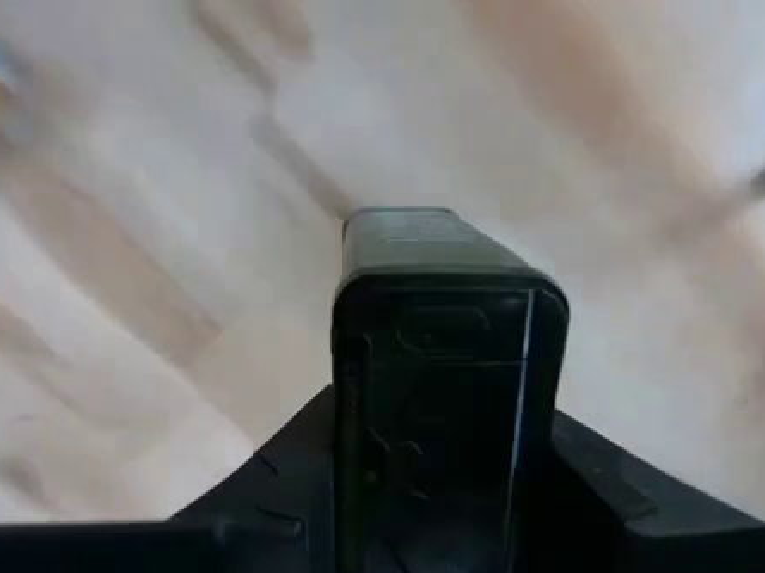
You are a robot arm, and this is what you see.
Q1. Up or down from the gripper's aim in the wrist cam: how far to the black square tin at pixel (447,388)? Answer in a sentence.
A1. It's 2.1 centimetres up.

